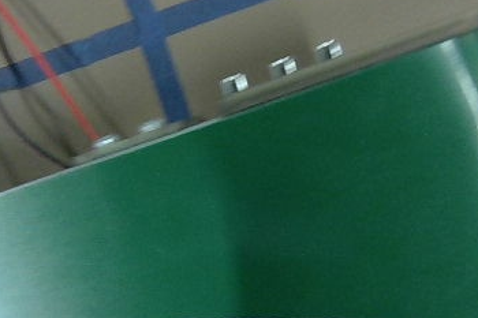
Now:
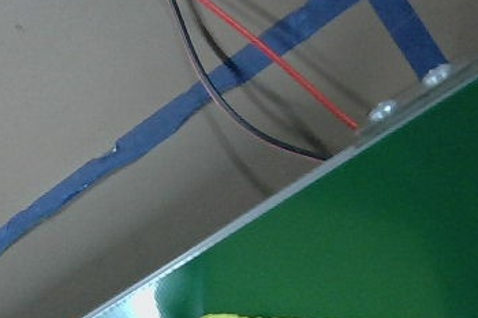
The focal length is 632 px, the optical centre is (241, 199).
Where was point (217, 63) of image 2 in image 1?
[2, 65]
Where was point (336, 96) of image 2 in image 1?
[99, 120]
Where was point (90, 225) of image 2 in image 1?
out of view
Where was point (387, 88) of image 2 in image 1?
[142, 124]
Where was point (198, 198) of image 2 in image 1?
out of view
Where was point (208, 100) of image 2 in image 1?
out of view
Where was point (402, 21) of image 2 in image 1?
[164, 74]
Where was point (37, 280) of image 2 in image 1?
out of view
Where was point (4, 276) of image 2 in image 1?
out of view
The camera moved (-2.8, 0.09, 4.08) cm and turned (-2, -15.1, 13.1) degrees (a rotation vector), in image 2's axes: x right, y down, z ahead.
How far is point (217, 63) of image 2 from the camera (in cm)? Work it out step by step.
Same point in image 1: (2, 65)
Lens distortion: small
Corrected for the turn = (2, 65) rotated by (2, 15.1, -13.1) degrees = (152, 88)
Parallax in x = 152 - 217 = -65 px
Pixels from centre = 152 - 241 = -89 px
Depth = (focal length · move right - pixels from centre · move ahead) / parallax = (632 · (-2.8) - (-89) · 4.08) / (-65) = (-1769.6 - (-363.12)) / (-65) = -1406.48 / (-65) = 21.6 cm
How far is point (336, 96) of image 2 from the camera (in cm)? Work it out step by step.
Same point in image 1: (99, 120)
Lens distortion: small
Corrected for the turn = (99, 120) rotated by (2, 15.1, -13.1) degrees = (250, 115)
Parallax in x = 250 - 336 = -86 px
Pixels from centre = 250 - 241 = 9 px
Depth = (focal length · move right - pixels from centre · move ahead) / parallax = (632 · (-2.8) - 9 · 4.08) / (-86) = (-1769.6 - 36.72) / (-86) = -1806.32 / (-86) = 21.0 cm
